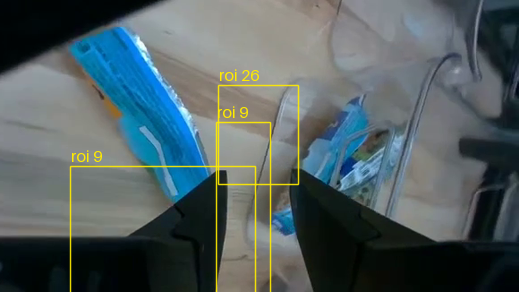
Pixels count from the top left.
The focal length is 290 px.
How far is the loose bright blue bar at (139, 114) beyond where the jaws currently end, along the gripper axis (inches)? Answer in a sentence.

The forward offset of the loose bright blue bar at (139, 114) from the gripper's fingertips along the tool axis is 1.6 inches.

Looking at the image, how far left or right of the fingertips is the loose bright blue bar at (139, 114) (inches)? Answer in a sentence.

The side offset from the fingertips to the loose bright blue bar at (139, 114) works out to 2.2 inches left.

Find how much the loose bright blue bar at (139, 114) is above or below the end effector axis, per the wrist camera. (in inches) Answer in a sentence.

In the end effector frame, the vertical misalignment between the approach axis and the loose bright blue bar at (139, 114) is 0.6 inches up.

